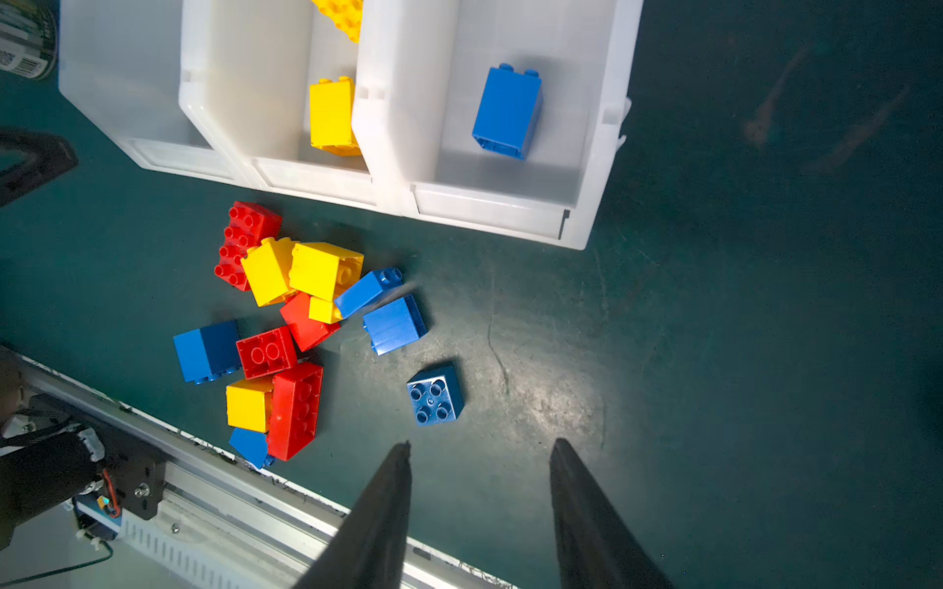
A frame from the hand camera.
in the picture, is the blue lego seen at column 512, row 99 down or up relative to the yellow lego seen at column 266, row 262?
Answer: up
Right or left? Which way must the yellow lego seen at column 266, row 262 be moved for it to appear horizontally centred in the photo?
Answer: right
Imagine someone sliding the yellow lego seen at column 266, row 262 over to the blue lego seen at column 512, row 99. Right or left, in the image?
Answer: right
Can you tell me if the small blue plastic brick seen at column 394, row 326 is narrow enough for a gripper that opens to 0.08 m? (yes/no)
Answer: yes
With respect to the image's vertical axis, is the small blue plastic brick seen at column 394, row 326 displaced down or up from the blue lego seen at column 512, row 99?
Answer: down
